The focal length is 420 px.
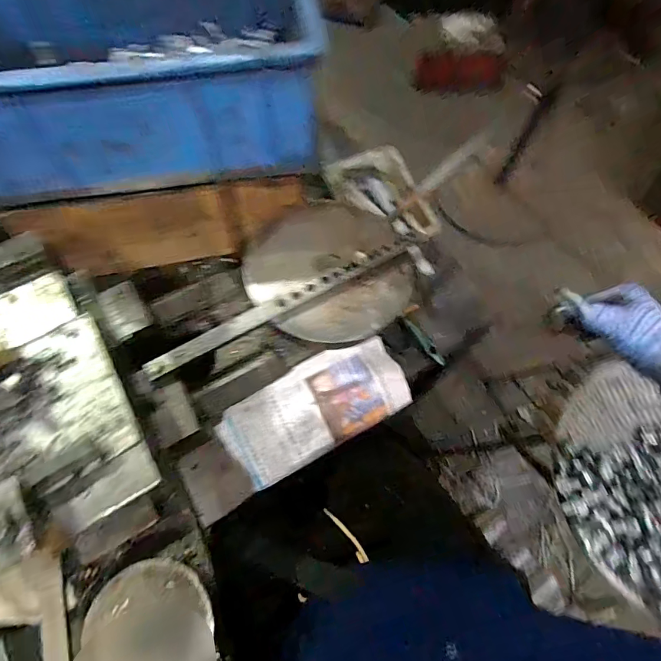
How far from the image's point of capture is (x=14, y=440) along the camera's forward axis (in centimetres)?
35.2

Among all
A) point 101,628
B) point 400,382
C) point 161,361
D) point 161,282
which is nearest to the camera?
point 101,628

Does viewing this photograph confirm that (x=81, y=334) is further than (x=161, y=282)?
No

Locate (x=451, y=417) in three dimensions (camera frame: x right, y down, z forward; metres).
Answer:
(0.364, 0.260, 1.283)

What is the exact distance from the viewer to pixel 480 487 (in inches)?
48.00

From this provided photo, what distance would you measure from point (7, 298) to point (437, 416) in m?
1.115

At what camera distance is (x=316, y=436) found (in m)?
0.542

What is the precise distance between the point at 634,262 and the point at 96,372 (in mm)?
1776

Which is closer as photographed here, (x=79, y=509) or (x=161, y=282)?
(x=79, y=509)

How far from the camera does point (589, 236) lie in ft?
5.173

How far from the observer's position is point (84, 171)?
1.516ft

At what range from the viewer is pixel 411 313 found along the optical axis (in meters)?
0.607

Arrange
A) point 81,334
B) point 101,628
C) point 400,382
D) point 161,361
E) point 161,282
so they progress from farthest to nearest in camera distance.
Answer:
point 161,282
point 400,382
point 161,361
point 81,334
point 101,628

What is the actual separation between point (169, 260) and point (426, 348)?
39.2cm

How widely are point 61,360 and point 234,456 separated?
0.225 m

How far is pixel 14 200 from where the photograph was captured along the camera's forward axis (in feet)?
1.533

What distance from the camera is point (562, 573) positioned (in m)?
1.102

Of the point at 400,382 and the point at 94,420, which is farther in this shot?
the point at 400,382

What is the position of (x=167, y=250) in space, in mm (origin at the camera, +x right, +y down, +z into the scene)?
(-235, -116, 611)

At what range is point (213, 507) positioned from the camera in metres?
0.507

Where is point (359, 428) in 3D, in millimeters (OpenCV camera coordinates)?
(38, 129, 563)

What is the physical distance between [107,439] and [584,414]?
25.34 inches

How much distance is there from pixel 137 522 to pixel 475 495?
1060 mm
